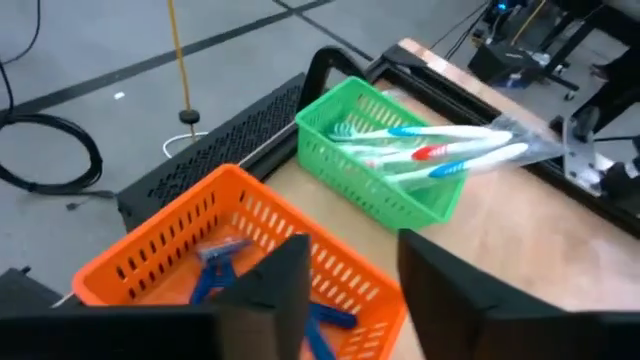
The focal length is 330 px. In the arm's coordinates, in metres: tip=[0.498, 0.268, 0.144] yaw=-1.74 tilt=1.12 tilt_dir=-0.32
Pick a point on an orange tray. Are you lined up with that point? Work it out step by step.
Orange tray: at (145, 271)
Where the gripper would land if lowered vertically: (277, 349)
Gap right in the picture ≈ -0.083 m
Gap up in the picture ≈ 0.025 m
Picture right, in the arm's axes = (cos(yaw), sin(yaw)) = (cos(-1.74), sin(-1.74)) = (-0.168, -0.986)
Picture up, in the arm's axes = (-sin(yaw), cos(yaw)) = (0.986, -0.168)
Move = gap right · picture right + gap up · picture up = -0.083 · (-0.168, -0.986) + 0.025 · (0.986, -0.168) = (0.039, 0.078) m
Goal = tip + move = (0.498, 0.268) + (0.039, 0.078) = (0.537, 0.346) m
Length of the move = √(0.039² + 0.078²) = 0.087 m
Lined up (within 0.02 m)? 0.087 ≥ 0.02, so no
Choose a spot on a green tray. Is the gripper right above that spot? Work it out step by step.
Green tray: at (354, 104)
Where the gripper would land if lowered vertically: (277, 349)
Gap right in the picture ≈ 0.051 m
Gap up in the picture ≈ 0.230 m
Picture right, in the arm's axes = (cos(yaw), sin(yaw)) = (cos(-1.74), sin(-1.74)) = (-0.168, -0.986)
Picture up, in the arm's axes = (-sin(yaw), cos(yaw)) = (0.986, -0.168)
Move = gap right · picture right + gap up · picture up = 0.051 · (-0.168, -0.986) + 0.230 · (0.986, -0.168) = (0.218, -0.089) m
Goal = tip + move = (0.498, 0.268) + (0.218, -0.089) = (0.716, 0.179) m
Length of the move = √(0.218² + (-0.089)²) = 0.235 m
Lined up (within 0.02 m)? 0.235 ≥ 0.02, so no
